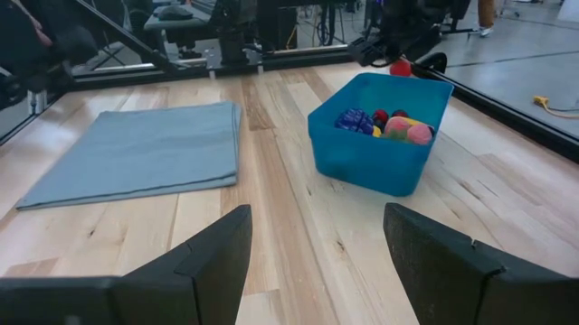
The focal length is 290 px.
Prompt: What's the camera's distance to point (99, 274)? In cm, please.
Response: 23.7 centimeters.

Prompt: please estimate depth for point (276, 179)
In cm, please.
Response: 33.7 centimeters.

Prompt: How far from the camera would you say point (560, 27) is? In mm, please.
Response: 4468 millimeters.

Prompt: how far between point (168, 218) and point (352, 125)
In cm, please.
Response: 22.3 centimeters.

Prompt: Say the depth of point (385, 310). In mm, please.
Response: 206 millimeters.

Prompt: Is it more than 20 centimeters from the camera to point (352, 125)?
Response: Yes.

